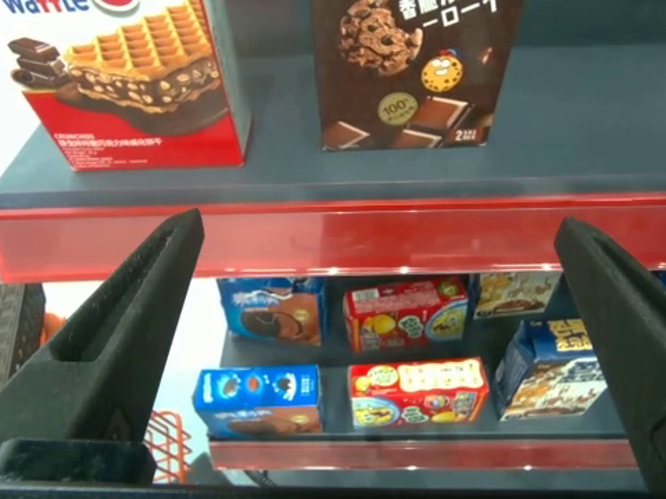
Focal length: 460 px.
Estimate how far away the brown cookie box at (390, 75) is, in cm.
21.6
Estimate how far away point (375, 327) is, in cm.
57.5
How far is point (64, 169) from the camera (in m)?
0.24
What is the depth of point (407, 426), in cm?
54.1
